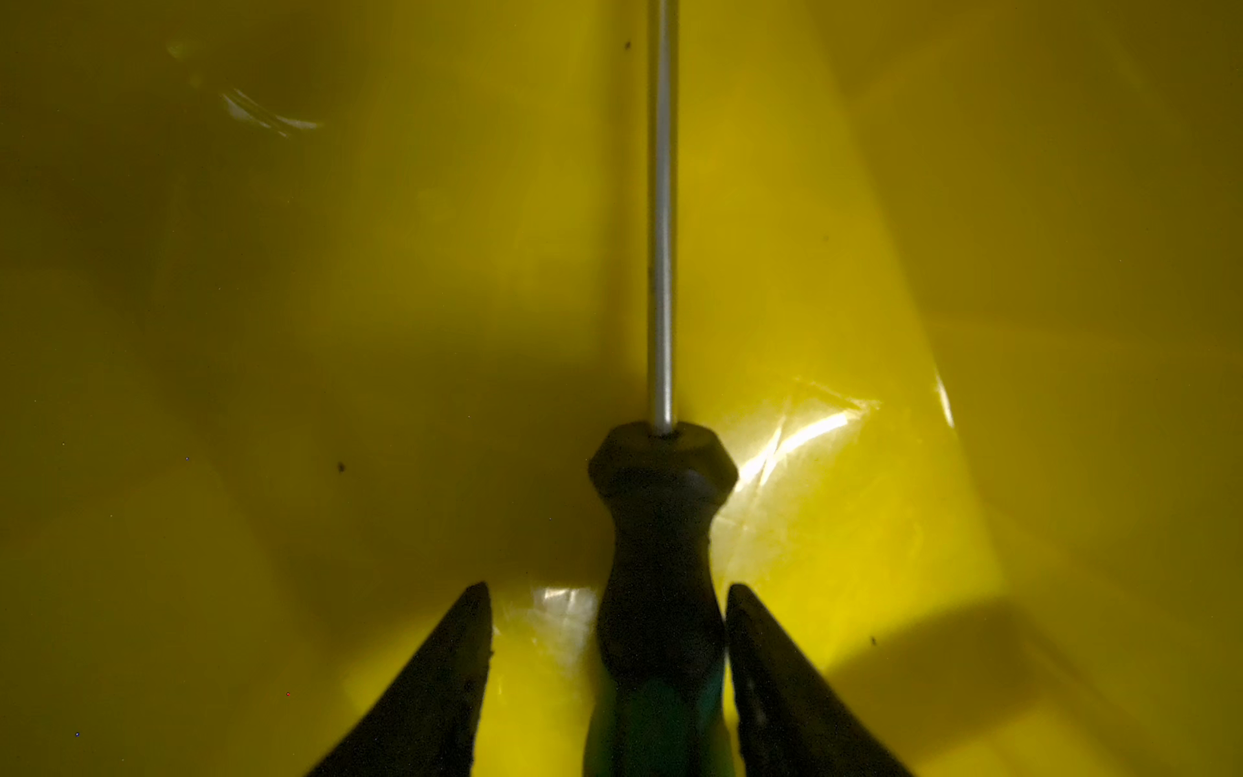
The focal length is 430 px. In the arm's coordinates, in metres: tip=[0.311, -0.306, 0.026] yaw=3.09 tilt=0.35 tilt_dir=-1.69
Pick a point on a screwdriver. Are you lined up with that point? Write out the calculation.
Screwdriver: pixel (649, 684)
Where the gripper would land: (610, 623)
Offset right in the image ≈ 0.006 m
Offset up in the image ≈ 0.000 m
Image right, in the arm's axes = (cos(yaw), sin(yaw)) = (cos(3.09), sin(3.09)) = (-0.999, 0.052)
Image up, in the arm's axes = (-sin(yaw), cos(yaw)) = (-0.052, -0.999)
Move = offset right × image right + offset up × image up = 0.006 × (-0.999, 0.052) + 0.000 × (-0.052, -0.999) = (-0.006, 0.000) m
Goal = tip + move = (0.311, -0.306) + (-0.006, 0.000) = (0.305, -0.306) m
Distance to move = √((-0.006)² + 0.000²) = 0.006 m
Lined up (within 0.02 m)? 0.006 < 0.02, so yes
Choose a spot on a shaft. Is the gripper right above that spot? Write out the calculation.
Shaft: pixel (662, 114)
Where the gripper would land: (610, 623)
Offset right in the image ≈ 0.010 m
Offset up in the image ≈ 0.098 m
Image right, in the arm's axes = (cos(yaw), sin(yaw)) = (cos(3.09), sin(3.09)) = (-0.999, 0.052)
Image up, in the arm's axes = (-sin(yaw), cos(yaw)) = (-0.052, -0.999)
Move = offset right × image right + offset up × image up = 0.010 × (-0.999, 0.052) + 0.098 × (-0.052, -0.999) = (-0.015, -0.097) m
Goal = tip + move = (0.311, -0.306) + (-0.015, -0.097) = (0.296, -0.403) m
Distance to move = √((-0.015)² + (-0.097)²) = 0.098 m
Lined up (within 0.02 m)? 0.098 ≥ 0.02, so no
